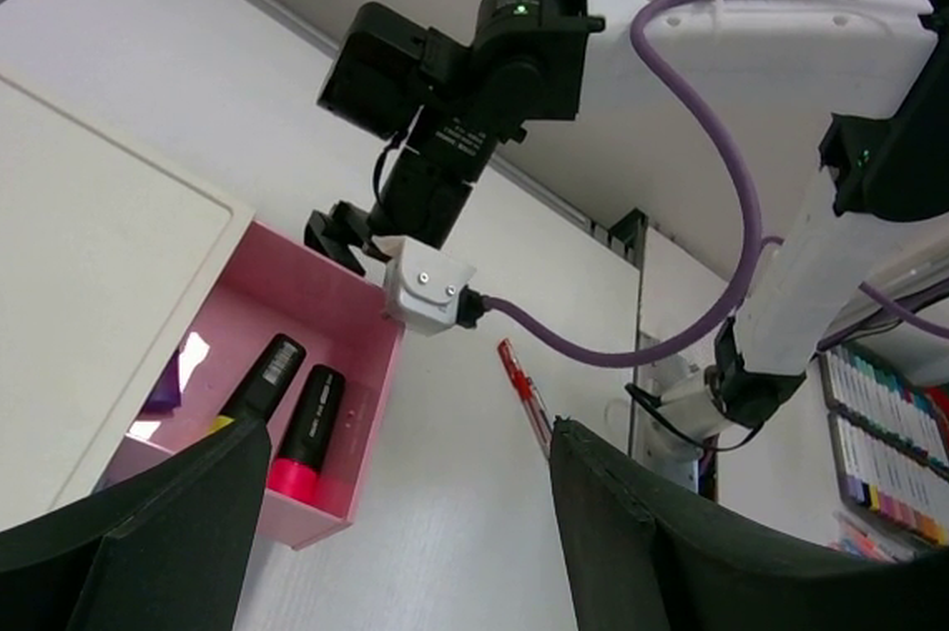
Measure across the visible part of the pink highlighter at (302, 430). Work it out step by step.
Physical size ≈ 2.6 cm
Endpoints: (288, 425), (329, 439)
Apparent size = √((329 − 288)² + (439 − 425)²) = 43 px
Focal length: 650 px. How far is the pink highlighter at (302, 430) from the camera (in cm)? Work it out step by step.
Depth = focal length × physical size ÷ apparent size = 650 × 2.6 ÷ 43 = 39.3 cm
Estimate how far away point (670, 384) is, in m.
0.716
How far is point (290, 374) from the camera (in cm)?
41.0
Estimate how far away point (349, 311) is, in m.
0.420
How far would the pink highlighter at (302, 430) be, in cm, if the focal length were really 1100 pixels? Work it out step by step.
Depth = focal length × physical size ÷ apparent size = 1100 × 2.6 ÷ 43 = 66.5 cm
